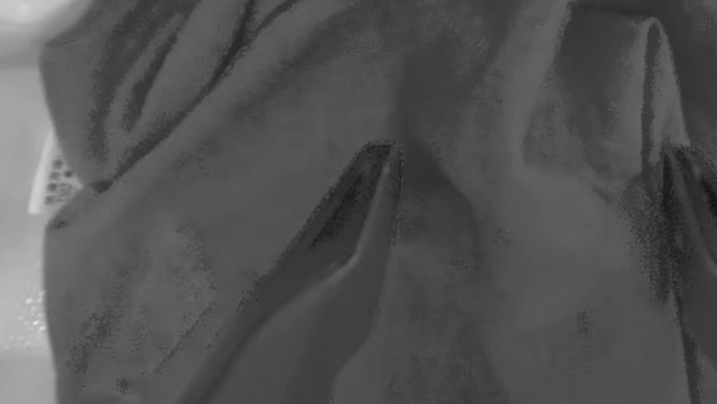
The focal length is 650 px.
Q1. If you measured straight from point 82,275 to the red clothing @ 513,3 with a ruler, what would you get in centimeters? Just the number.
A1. 9

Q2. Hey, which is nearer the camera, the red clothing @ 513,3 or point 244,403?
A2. point 244,403

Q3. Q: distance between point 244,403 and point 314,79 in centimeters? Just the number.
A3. 5

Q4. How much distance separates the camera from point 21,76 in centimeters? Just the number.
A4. 12

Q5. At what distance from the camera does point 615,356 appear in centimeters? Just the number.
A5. 9

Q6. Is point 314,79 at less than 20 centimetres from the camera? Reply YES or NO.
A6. YES

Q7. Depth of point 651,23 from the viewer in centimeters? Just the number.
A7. 9

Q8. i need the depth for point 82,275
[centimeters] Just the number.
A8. 12

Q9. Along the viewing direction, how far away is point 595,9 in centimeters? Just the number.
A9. 9

